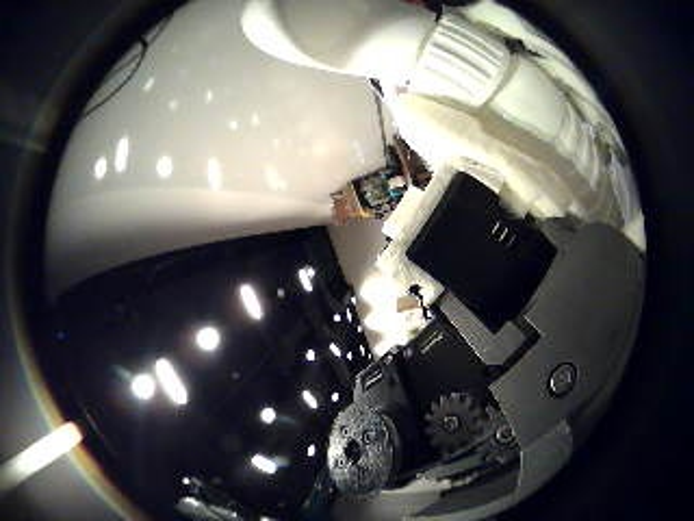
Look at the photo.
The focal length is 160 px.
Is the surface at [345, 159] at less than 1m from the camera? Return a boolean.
False
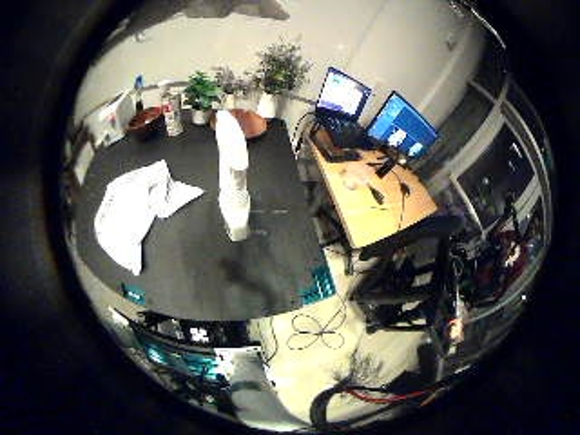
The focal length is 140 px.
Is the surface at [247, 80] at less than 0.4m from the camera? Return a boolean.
False
